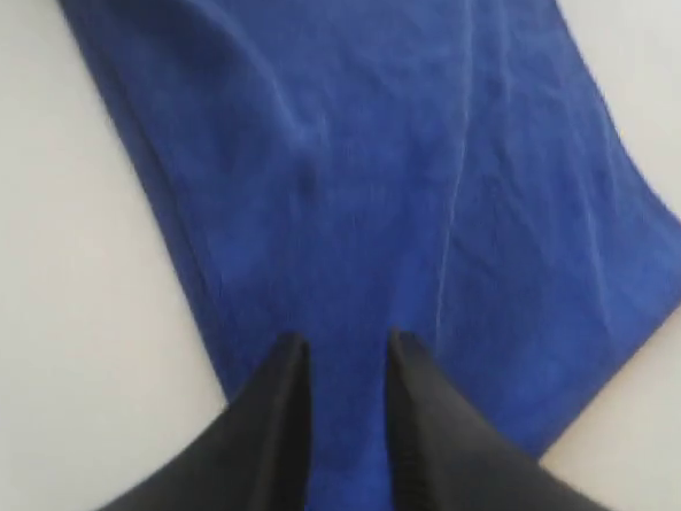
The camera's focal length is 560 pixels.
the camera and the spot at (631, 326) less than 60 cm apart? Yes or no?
yes
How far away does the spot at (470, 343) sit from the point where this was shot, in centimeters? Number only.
25.7
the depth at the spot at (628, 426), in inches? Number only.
11.6
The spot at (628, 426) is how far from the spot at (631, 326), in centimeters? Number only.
5.0
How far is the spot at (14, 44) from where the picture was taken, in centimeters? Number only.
21.2
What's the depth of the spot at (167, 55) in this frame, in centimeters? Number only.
22.7
